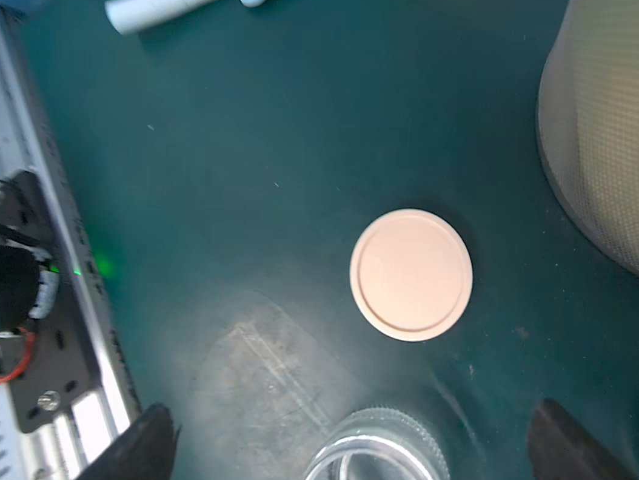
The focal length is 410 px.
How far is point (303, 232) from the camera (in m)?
0.313
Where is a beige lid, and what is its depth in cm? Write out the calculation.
Position in the image: (410, 274)
Endpoints: (350, 275), (473, 275)
Size in the image = 473 - 350 = 123 px
True size ≈ 8.0 cm
Distance from the camera = focal length × true size / size in the image = 410 × 8.0 / 123 = 26.7 cm
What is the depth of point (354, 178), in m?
0.315
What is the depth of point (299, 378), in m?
0.287
